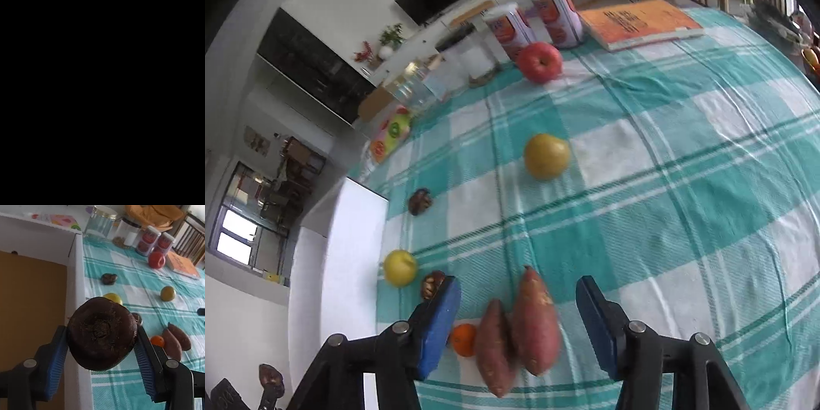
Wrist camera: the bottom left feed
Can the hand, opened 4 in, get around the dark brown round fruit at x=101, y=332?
yes
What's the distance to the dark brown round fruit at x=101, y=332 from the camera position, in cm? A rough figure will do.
about 11 cm
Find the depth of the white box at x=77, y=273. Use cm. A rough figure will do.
about 29 cm
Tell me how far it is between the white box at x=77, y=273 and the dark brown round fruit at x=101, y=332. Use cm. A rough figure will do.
about 20 cm
